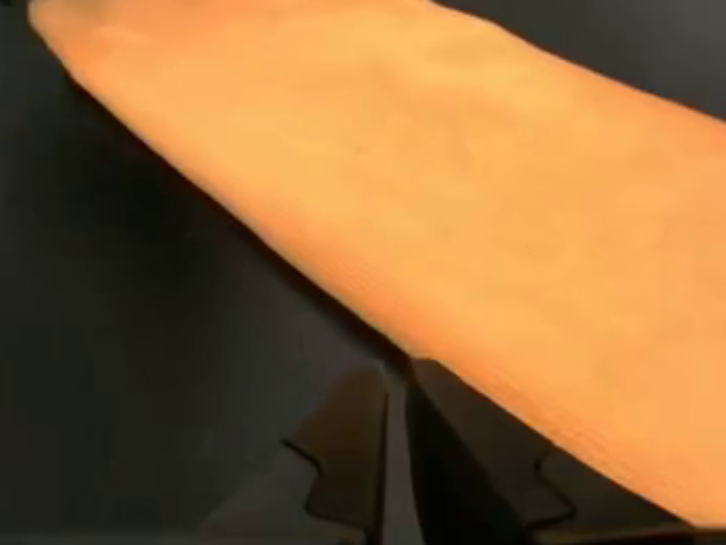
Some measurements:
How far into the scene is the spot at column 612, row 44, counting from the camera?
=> 29.7 centimetres
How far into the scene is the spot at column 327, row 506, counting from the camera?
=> 6.1 centimetres
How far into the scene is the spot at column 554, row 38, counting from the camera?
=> 30.2 centimetres
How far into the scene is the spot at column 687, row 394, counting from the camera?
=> 19.1 centimetres
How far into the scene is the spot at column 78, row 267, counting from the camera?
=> 23.5 centimetres
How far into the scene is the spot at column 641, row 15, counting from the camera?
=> 30.9 centimetres
